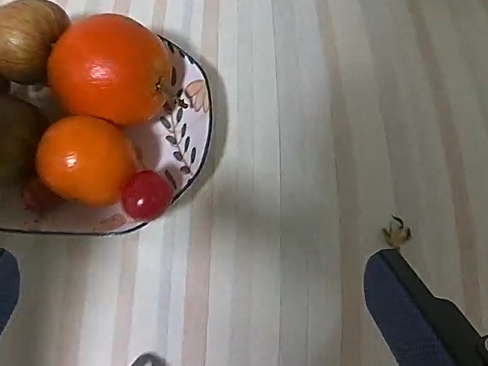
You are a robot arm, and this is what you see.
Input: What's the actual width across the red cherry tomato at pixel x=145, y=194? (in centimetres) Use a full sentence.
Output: In reality, the red cherry tomato at pixel x=145, y=194 is 3.0 cm wide.
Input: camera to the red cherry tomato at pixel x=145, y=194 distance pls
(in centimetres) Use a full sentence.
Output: The red cherry tomato at pixel x=145, y=194 is at a depth of 24.3 cm.
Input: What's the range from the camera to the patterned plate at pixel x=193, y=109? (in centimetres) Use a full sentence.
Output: The distance from the camera to the patterned plate at pixel x=193, y=109 is 29.1 cm.
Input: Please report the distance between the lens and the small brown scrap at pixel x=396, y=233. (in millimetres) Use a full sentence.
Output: The distance from the camera to the small brown scrap at pixel x=396, y=233 is 252 mm.
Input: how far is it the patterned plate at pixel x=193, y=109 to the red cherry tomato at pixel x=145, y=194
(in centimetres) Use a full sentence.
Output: The straight-line distance between the patterned plate at pixel x=193, y=109 and the red cherry tomato at pixel x=145, y=194 is 7.4 cm.
